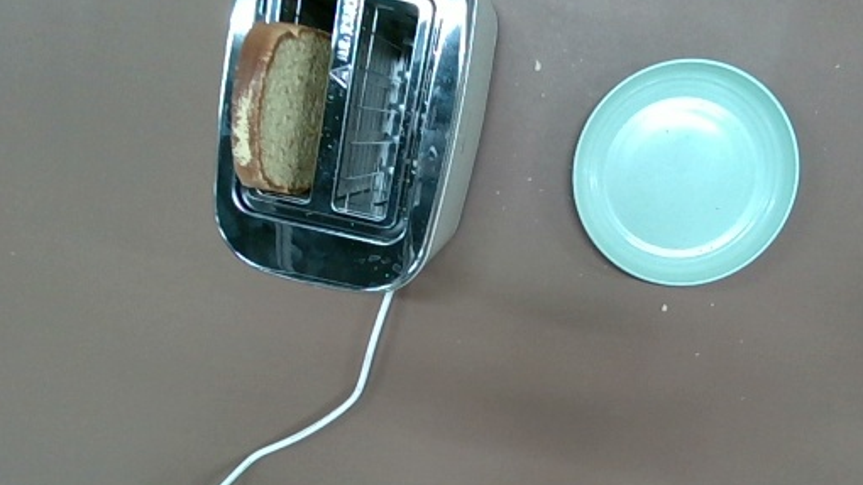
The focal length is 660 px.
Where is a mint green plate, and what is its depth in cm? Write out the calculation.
Location: (687, 149)
Opposite edges: (686, 59), (686, 284)
Span in the image = 284 - 59 = 225 px
True span ≈ 19.8 cm
Depth = focal length · true span / span in the image = 660 · 19.8 / 225 = 58.1 cm
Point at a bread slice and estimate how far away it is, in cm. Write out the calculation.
Location: (281, 73)
Opposite edges: (267, 189), (287, 25)
Span in the image = √((287 - 267)² + (189 - 25)²) = 165 px
True span ≈ 10.0 cm
Depth = focal length · true span / span in the image = 660 · 10.0 / 165 = 40.0 cm
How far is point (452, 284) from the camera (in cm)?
63.6
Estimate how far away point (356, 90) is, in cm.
42.7
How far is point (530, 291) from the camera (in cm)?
63.4
